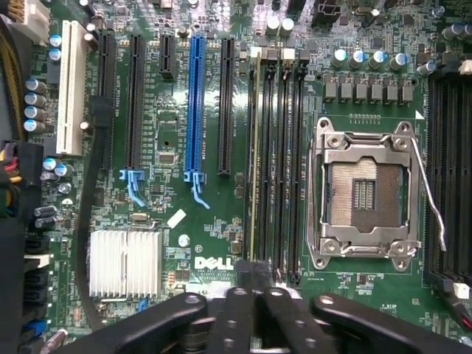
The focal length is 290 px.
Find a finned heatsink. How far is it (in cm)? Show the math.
Location: (125, 257)
Edges: (90, 263), (161, 263)
Apparent span = 161 - 90 = 71 px
Physical span ≈ 4.4 cm
Depth = focal length * physical span / apparent span = 290 * 4.4 / 71 = 18.0 cm
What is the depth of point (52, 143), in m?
0.192
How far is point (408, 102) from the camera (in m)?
0.196
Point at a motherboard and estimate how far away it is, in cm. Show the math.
Location: (269, 136)
Edges: (43, 171), (440, 171)
Apparent span = 440 - 43 = 397 px
Physical span ≈ 26.8 cm
Depth = focal length * physical span / apparent span = 290 * 26.8 / 397 = 19.6 cm
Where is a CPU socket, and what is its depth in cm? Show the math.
Location: (363, 173)
Edges: (363, 133), (363, 257)
Apparent span = 257 - 133 = 124 px
Physical span ≈ 8.3 cm
Depth = focal length * physical span / apparent span = 290 * 8.3 / 124 = 19.4 cm
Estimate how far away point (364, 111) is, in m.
0.199
